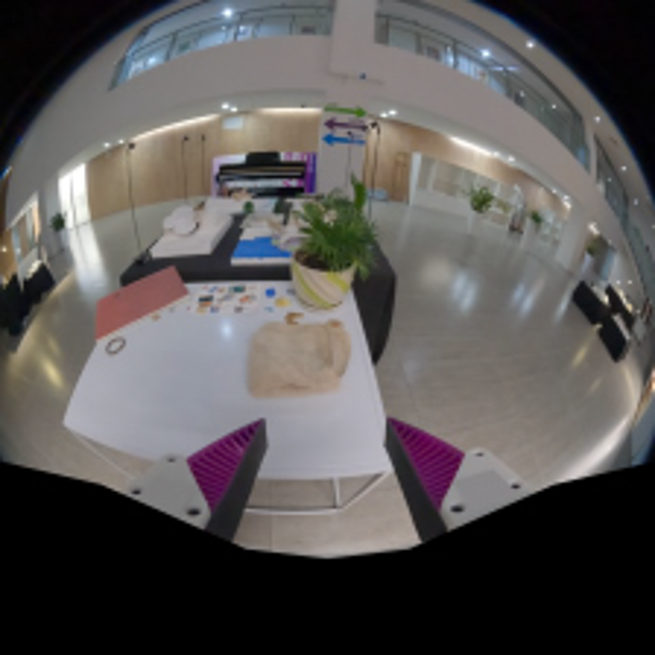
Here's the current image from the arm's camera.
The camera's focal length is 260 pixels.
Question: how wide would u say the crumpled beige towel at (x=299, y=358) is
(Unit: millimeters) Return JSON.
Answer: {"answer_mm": 234}

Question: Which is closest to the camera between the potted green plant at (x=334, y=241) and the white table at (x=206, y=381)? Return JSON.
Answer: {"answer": "white table"}

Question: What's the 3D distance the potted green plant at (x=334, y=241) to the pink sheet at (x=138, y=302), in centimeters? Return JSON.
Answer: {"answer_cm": 66.9}

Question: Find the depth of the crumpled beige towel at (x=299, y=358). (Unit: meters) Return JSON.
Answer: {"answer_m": 0.566}

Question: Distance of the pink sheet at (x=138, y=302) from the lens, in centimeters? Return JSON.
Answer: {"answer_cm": 68.2}

